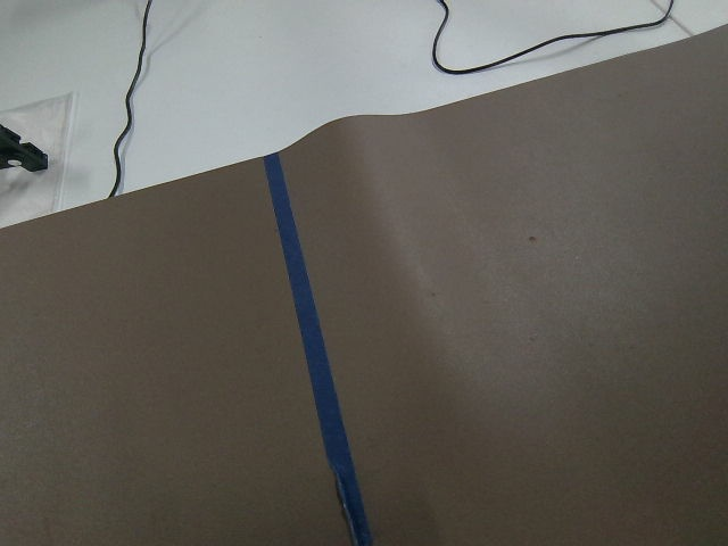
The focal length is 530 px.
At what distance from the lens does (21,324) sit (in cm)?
28.7

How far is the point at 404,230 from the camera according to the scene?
0.944 feet

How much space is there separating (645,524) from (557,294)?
0.337 ft

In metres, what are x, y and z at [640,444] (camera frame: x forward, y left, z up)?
(0.211, -0.110, -0.067)

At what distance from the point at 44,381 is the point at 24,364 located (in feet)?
0.060

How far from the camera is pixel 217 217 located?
1.022ft

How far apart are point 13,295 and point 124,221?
0.073 meters

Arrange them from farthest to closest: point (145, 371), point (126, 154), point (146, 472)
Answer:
point (126, 154), point (145, 371), point (146, 472)

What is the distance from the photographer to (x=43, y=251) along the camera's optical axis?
31.6 cm

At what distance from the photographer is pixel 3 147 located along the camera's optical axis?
470 mm

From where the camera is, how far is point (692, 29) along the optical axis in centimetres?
52.0

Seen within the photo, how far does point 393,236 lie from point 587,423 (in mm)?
131

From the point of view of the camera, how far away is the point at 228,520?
0.216m

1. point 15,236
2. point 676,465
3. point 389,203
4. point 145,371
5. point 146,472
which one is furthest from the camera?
point 15,236

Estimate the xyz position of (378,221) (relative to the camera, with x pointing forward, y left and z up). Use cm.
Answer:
(29.3, -0.8, 3.0)

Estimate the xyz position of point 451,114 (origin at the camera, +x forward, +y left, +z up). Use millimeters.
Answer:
(335, -55, 102)

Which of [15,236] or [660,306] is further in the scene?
[15,236]

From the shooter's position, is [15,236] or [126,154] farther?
[126,154]

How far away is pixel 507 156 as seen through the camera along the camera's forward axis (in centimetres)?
30.8

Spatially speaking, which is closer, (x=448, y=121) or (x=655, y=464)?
(x=655, y=464)

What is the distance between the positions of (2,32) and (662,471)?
86.0 cm

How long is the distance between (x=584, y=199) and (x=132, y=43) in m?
0.577

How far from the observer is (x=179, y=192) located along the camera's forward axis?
32.8cm
